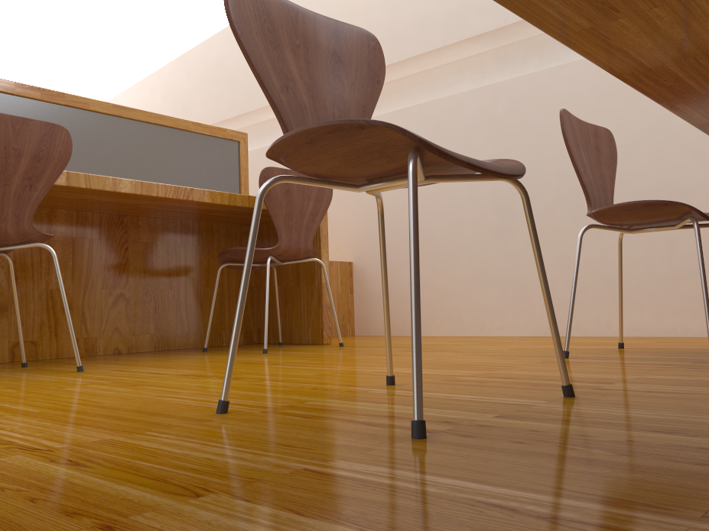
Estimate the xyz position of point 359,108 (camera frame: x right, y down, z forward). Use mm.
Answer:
(8, -290, 1252)

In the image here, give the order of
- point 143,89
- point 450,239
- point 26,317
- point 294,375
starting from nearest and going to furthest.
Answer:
point 294,375
point 26,317
point 450,239
point 143,89

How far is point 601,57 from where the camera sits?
1152mm

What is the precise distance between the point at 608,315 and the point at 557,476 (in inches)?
96.9

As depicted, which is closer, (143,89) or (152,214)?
(152,214)

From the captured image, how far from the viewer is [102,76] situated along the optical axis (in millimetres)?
5991

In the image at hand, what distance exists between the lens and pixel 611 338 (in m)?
2.70

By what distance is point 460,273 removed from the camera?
3.36 metres

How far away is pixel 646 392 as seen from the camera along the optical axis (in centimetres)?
110

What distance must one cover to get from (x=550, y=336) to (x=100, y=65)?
480 centimetres

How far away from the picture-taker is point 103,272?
8.67 feet

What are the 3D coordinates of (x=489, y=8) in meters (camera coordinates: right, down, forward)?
(0.65, -1.24, 3.30)

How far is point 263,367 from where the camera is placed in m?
1.81

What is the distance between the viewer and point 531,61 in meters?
3.39

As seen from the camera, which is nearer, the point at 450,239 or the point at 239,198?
the point at 239,198

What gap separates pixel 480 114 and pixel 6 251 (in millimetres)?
2205

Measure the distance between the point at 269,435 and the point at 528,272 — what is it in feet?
8.15

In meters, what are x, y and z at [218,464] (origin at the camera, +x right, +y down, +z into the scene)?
(-0.13, 0.20, 0.66)

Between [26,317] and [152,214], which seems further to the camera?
[152,214]

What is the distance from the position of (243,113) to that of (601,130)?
2884 millimetres

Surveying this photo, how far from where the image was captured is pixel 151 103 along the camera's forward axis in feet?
17.2

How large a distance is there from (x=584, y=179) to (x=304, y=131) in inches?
47.9

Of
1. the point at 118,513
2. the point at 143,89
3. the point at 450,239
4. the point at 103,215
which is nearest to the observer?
the point at 118,513
